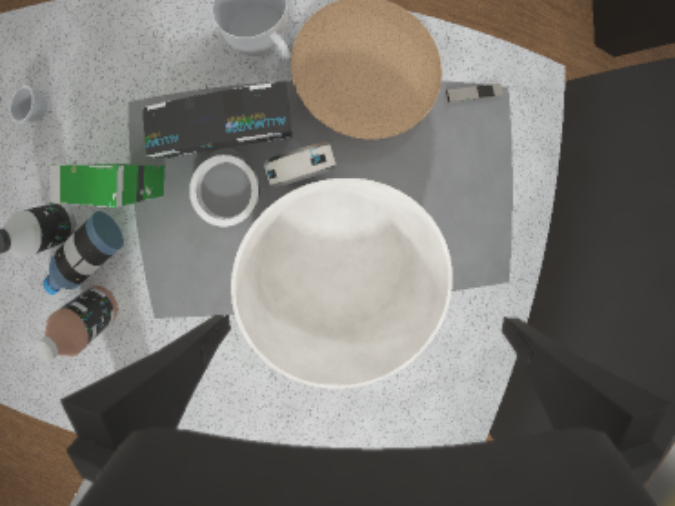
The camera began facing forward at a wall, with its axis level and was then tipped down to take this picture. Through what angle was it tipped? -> 75 deg
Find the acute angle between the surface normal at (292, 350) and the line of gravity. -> 83 deg
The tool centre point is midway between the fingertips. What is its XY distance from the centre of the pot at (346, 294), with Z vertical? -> 8.1 cm
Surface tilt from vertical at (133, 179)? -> 0 deg
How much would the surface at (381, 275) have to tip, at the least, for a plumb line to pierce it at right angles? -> 0 deg
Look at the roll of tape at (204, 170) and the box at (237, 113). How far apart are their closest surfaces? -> 1.1 cm
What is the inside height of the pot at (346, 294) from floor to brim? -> 13.0 cm
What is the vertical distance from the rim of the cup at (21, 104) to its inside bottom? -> 4.5 cm
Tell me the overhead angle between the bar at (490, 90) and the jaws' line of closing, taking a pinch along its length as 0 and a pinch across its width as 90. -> 14 deg
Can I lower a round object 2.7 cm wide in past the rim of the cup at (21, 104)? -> yes
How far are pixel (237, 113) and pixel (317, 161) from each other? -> 10.7 cm
